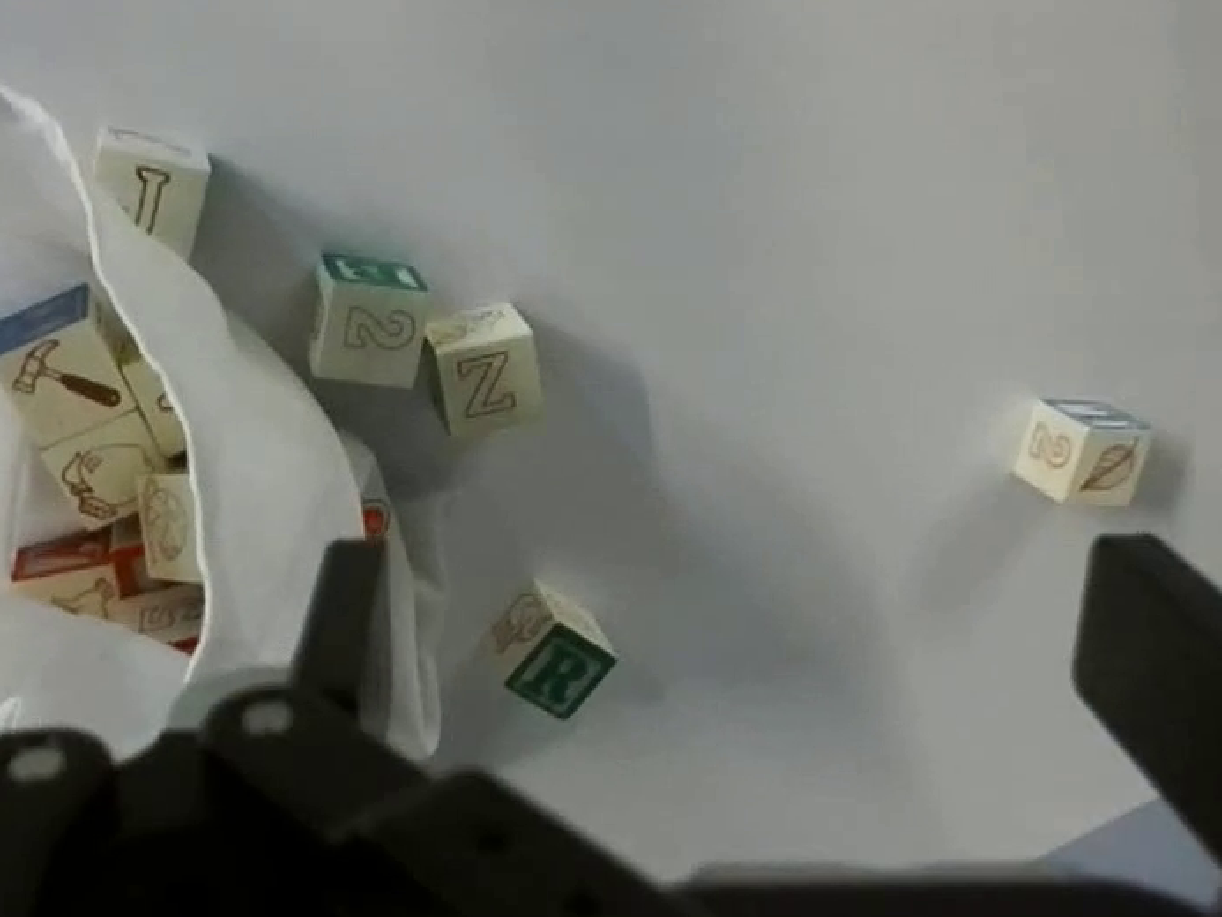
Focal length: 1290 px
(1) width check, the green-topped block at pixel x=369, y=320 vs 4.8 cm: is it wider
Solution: no
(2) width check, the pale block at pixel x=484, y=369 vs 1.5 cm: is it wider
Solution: yes
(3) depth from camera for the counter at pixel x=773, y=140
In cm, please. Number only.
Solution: 41.1
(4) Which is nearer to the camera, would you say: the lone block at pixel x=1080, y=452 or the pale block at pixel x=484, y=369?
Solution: pale block
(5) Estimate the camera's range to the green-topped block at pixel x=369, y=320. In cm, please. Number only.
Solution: 37.3
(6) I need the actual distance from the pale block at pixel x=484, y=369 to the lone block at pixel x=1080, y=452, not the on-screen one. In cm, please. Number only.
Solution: 21.7
